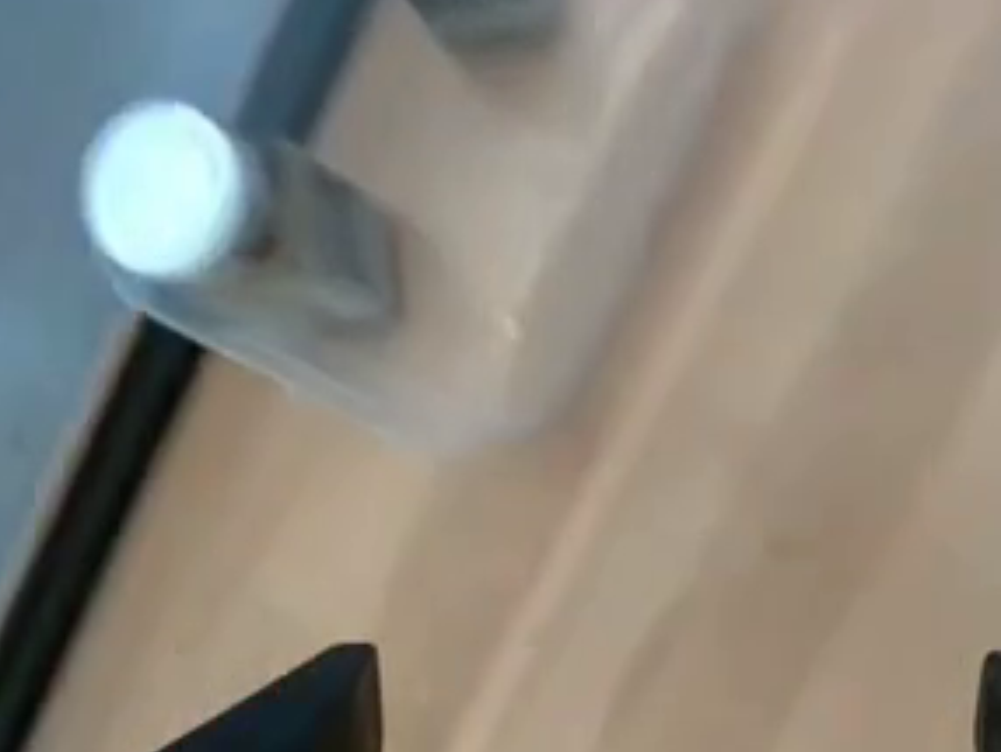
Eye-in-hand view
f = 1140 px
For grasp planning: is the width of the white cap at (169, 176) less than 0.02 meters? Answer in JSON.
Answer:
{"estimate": false}
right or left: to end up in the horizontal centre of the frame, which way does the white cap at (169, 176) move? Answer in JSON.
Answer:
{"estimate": "right"}
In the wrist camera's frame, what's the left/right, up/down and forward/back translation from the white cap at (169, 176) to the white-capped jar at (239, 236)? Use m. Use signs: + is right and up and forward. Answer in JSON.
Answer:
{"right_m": 0.017, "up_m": -0.014, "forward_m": 0.003}
